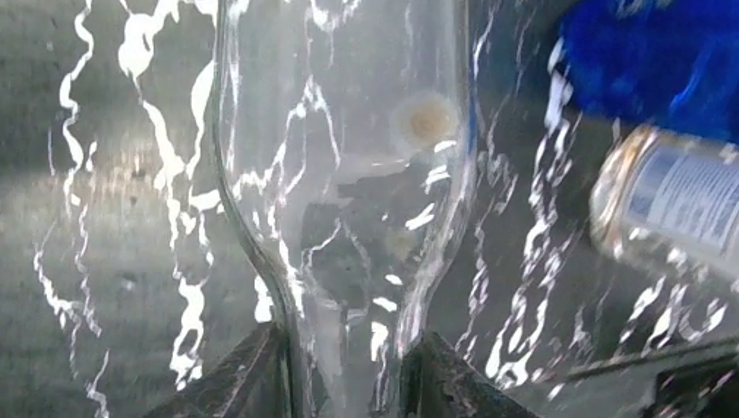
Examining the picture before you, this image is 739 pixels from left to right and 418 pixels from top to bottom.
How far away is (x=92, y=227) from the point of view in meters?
0.236

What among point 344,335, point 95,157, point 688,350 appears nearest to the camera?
point 344,335

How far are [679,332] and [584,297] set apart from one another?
0.142 m

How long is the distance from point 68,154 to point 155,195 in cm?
3.5

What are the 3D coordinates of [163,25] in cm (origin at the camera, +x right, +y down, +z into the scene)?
(-7.4, -6.5, 22.9)

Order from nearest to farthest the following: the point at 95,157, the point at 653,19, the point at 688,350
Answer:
the point at 95,157 → the point at 653,19 → the point at 688,350

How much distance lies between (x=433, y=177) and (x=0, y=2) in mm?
163

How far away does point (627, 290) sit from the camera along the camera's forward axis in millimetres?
444

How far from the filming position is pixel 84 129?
22.4 cm

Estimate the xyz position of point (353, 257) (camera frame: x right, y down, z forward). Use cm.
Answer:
(-0.3, 0.9, 11.8)

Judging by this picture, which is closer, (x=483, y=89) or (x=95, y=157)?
(x=95, y=157)

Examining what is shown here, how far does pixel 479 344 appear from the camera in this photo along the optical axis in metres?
0.377

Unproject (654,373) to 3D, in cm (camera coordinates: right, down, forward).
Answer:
(23.2, 13.4, 50.6)

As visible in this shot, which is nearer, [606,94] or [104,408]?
[104,408]

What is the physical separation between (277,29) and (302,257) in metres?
0.042

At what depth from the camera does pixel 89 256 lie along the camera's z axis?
0.238 meters

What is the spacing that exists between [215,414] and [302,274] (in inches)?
1.42

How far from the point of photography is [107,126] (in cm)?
22.8

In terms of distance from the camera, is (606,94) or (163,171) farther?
(606,94)

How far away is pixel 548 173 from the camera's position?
36.2cm

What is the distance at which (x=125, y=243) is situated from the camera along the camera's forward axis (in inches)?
9.60

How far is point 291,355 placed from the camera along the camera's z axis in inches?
4.74

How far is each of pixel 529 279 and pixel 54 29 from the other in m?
0.283
